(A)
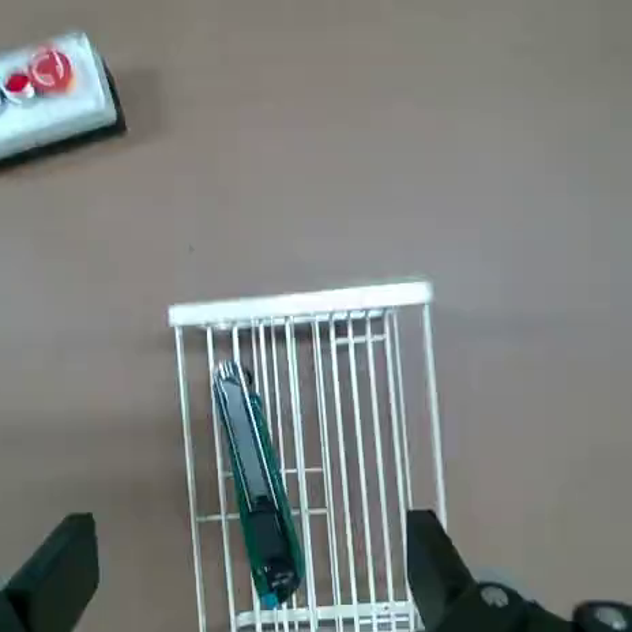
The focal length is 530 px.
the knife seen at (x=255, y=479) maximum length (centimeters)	20.4
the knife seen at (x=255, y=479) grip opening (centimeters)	3.9
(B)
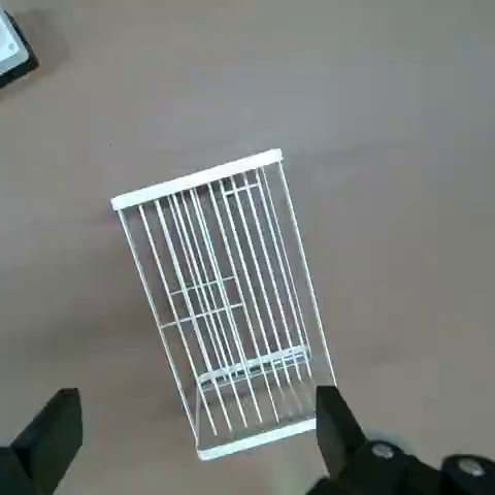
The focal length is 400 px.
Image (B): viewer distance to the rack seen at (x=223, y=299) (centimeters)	58.8
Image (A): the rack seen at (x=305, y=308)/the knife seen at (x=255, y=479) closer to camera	rack
